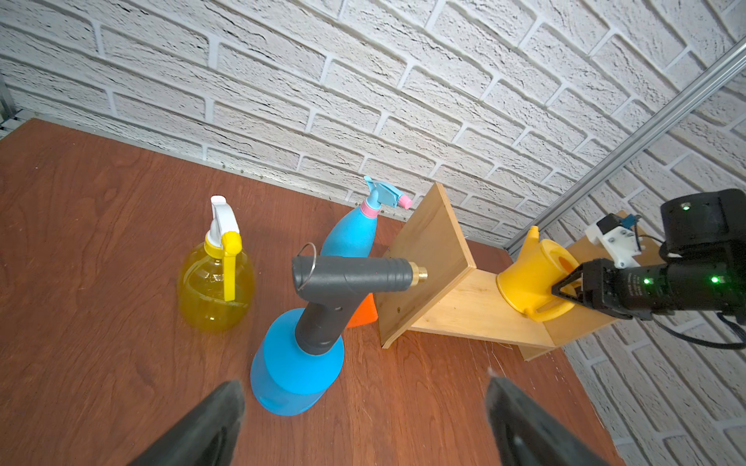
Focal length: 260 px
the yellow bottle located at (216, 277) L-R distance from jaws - left: 167 millimetres
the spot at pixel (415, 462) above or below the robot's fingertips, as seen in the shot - below
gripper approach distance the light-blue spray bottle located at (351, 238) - 325 millimetres
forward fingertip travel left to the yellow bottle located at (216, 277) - 179 millimetres
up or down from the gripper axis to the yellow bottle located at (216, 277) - down
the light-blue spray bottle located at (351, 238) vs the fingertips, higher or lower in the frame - higher
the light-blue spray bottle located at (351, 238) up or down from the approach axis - down
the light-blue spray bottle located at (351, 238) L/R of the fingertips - left
